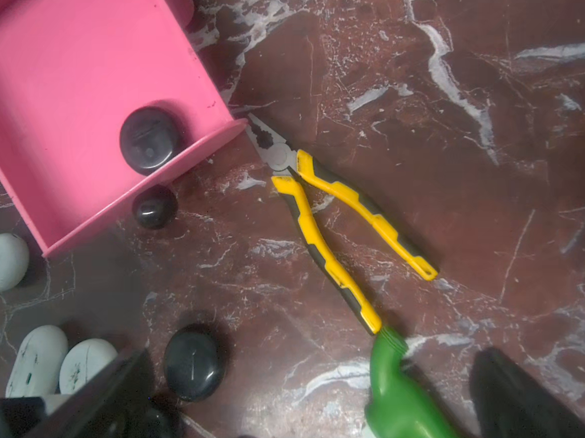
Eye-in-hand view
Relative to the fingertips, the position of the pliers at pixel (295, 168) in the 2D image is higher.
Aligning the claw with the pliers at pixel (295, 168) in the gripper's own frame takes 1.2 cm left and 2.4 cm down.
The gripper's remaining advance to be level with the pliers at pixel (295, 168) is 16.6 cm.
